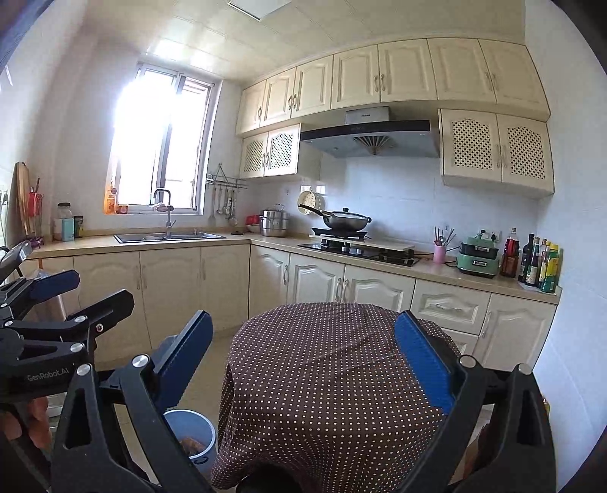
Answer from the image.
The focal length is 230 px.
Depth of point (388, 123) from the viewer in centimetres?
112.0 cm.
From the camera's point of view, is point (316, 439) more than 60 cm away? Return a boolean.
False
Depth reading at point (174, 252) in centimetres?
That's 127.1 cm.
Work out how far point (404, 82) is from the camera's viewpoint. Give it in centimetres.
It's roughly 106.3 cm from the lens.
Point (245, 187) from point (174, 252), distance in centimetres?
Around 121.3 cm.
